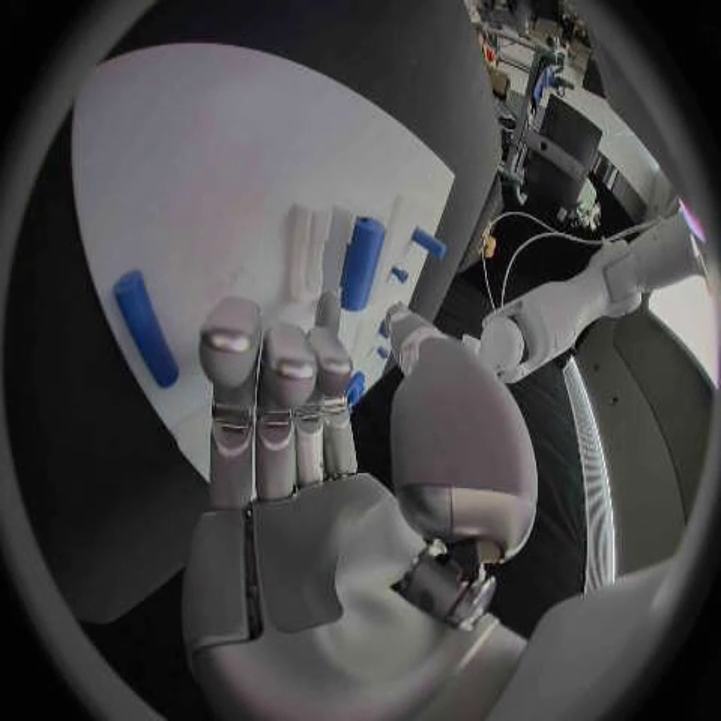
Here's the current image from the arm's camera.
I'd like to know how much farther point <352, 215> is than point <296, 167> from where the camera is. ~5.2 cm
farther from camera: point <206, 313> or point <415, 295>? point <415, 295>
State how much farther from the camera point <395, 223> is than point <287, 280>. ~6.0 cm
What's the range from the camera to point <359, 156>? ~11.5 cm
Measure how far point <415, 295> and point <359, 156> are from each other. ~29.5 cm
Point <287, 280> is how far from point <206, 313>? ~5.7 cm
